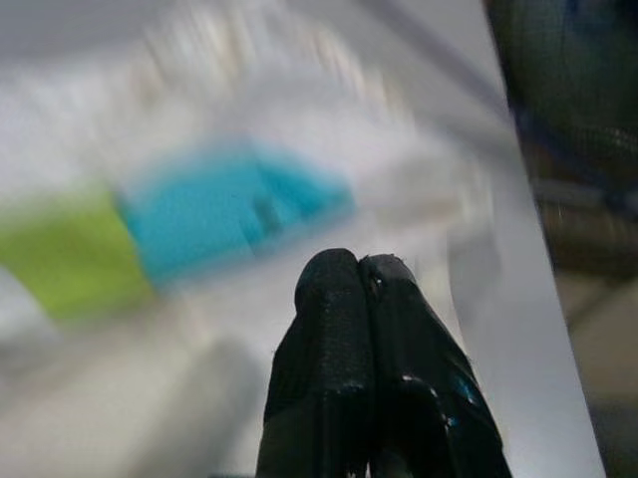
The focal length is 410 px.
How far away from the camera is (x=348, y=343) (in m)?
0.063

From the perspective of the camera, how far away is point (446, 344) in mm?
64

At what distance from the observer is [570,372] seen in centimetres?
19.8

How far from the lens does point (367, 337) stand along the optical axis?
67mm

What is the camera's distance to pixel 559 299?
22.3 centimetres

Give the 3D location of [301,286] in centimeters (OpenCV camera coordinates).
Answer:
(-0.4, 0.9, 8.4)

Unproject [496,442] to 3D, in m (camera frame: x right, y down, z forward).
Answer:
(0.025, 0.029, 0.057)

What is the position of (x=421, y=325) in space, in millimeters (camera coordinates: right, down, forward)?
(16, 14, 66)

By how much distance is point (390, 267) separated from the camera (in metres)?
0.084

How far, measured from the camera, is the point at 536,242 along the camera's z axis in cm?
23.8

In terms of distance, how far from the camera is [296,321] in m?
0.071

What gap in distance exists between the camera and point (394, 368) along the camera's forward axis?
60 millimetres
